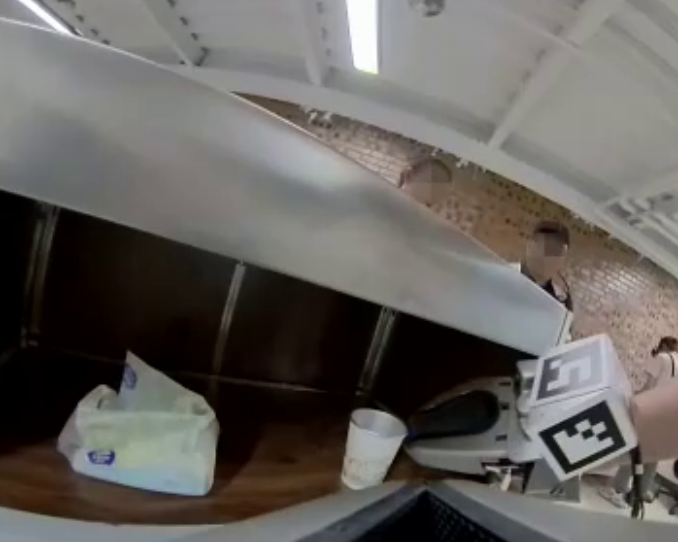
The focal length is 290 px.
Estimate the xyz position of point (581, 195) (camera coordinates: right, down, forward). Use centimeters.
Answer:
(216.3, -82.9, 216.9)

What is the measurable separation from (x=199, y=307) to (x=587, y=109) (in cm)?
245.6

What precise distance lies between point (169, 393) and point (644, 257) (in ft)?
12.26

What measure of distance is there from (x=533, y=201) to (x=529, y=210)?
107 millimetres

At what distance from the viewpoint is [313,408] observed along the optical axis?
512mm

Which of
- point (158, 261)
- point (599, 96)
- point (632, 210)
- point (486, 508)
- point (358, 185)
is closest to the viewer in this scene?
point (486, 508)

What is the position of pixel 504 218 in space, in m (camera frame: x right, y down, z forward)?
(1.347, -0.494, 2.238)

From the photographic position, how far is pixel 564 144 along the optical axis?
1944 mm

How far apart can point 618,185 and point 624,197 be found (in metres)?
0.20

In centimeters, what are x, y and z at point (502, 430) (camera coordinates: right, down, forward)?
(13.0, 12.8, 18.9)

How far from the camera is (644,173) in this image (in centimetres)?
160.0

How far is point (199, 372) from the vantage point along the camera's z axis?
523 mm

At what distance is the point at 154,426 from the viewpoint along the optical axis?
0.24 m

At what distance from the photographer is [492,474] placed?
0.19m

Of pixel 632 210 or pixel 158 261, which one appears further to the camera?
pixel 632 210

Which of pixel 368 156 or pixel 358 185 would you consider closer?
pixel 358 185

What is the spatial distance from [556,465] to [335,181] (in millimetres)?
244

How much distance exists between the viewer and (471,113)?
2248 millimetres

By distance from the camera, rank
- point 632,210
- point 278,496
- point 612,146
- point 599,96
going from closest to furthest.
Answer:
point 278,496 < point 599,96 < point 612,146 < point 632,210

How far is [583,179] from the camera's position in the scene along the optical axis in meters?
2.15

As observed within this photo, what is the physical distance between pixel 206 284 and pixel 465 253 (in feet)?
1.50

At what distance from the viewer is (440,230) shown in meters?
0.21

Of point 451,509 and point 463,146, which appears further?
point 463,146
